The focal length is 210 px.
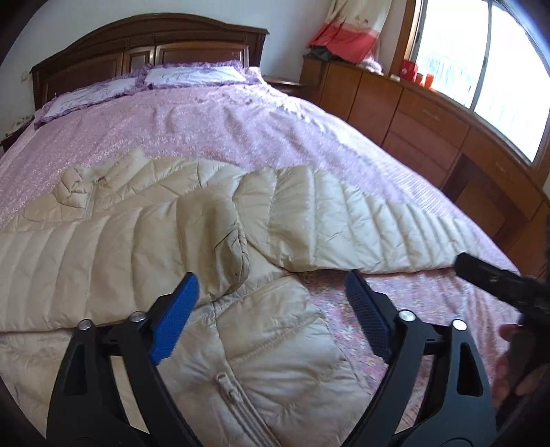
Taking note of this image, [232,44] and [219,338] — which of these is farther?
[232,44]

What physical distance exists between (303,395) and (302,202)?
184mm

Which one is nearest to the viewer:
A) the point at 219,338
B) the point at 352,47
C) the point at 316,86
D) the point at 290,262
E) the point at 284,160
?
the point at 219,338

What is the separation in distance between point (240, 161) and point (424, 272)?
33.7 centimetres

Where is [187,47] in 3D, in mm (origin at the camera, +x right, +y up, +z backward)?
(-632, 1290, -1084)

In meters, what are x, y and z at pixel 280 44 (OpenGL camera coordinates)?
(0.078, 1.632, -1.452)

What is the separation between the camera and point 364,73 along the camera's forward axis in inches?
46.64

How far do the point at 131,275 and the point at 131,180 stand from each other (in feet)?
0.545

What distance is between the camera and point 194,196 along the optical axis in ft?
0.622

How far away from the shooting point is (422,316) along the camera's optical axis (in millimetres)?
169

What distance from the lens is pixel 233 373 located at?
11.0 cm

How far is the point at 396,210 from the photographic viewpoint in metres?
0.288

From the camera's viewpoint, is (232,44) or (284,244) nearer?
(284,244)

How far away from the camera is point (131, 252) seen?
0.485 ft

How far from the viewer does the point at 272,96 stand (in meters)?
0.859

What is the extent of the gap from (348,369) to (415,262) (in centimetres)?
17.2

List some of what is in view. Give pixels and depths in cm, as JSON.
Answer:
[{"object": "bed", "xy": [241, 131], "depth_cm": 46.3}, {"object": "beige puffer jacket", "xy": [144, 234], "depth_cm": 16.1}]

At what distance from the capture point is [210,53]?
1.191 metres
